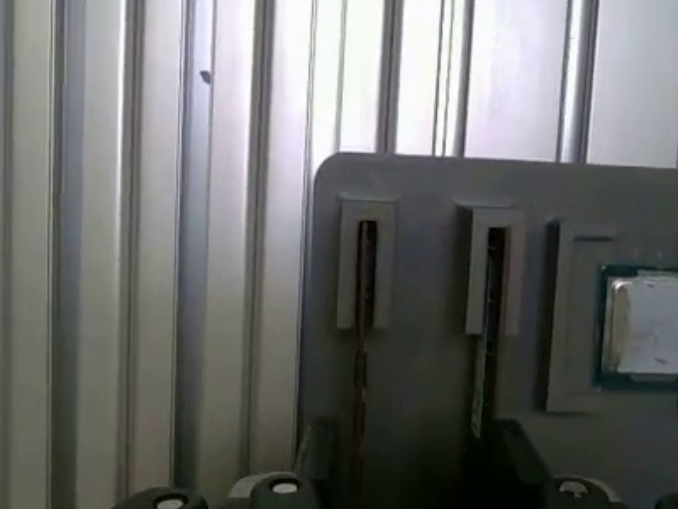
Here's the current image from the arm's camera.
Query: distance camera the point at <360, 343>
No need to be exact.
Result: 0.20 m.
Query: how about the point at <229, 375>, is it farther than 0.43 m from the camera
Answer yes or no.
Result: No.
Query: how about the point at <427, 338>, is it farther than 0.3 m from the camera
Answer yes or no.
Result: No.
Query: Between the point at <427, 338> and the point at <636, 360>, what's the distance? No need to be exact.
Result: 0.06 m.
